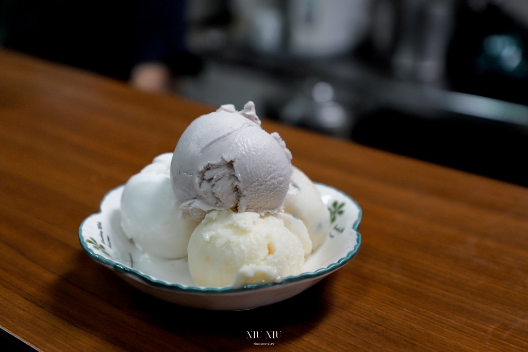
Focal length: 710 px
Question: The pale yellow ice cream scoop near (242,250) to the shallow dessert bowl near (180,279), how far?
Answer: 4.7 centimeters

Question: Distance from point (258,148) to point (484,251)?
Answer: 15.9 centimeters

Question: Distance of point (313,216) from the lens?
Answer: 38.3 centimeters

